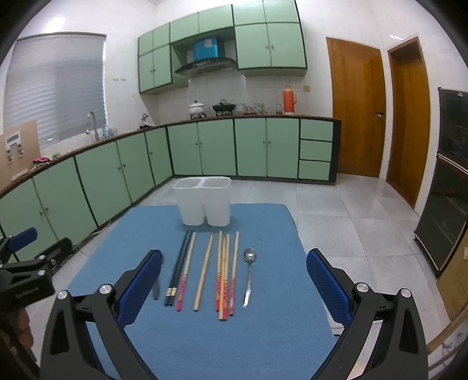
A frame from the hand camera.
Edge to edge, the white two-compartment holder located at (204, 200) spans 14 cm.
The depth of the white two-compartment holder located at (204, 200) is 46 cm.
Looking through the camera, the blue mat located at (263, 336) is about 22 cm away.
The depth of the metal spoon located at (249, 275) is 34 cm.
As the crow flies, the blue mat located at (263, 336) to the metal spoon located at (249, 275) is 14 cm.
